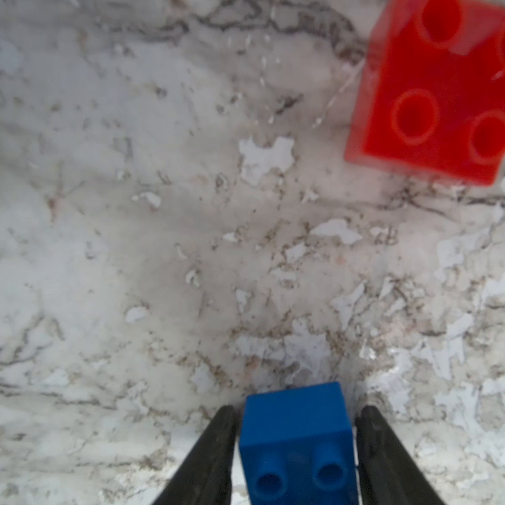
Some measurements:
Prompt: If this camera image were flipped horizontally twice, which side of the square red brick @ <443, 91> would the blue brick @ <295, 440> be on: left or right?
a. left b. right
Response: a

Prompt: Which side edge of the image, left or right, would the square red brick @ <443, 91> reach first if pushed sideways along the shortest route out?
a. right b. left
Response: a

